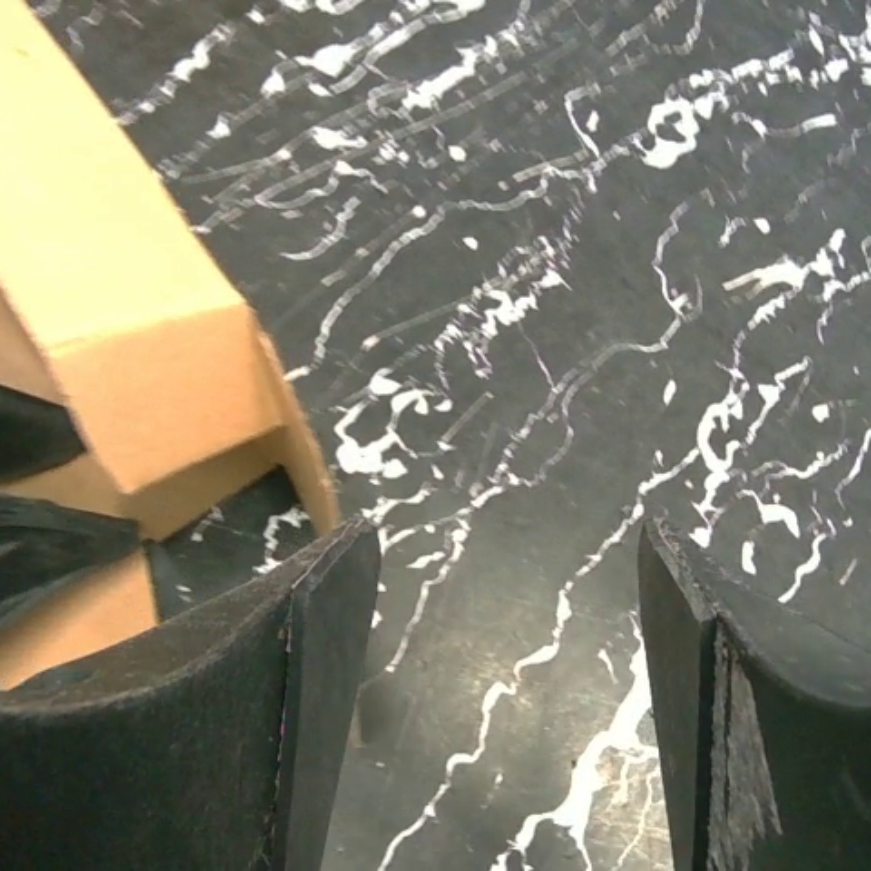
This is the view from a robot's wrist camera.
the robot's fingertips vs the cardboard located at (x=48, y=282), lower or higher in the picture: lower
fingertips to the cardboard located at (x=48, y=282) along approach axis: 6.5 centimeters
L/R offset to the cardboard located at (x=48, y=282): left 10.7 centimeters
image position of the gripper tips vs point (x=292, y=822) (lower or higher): higher
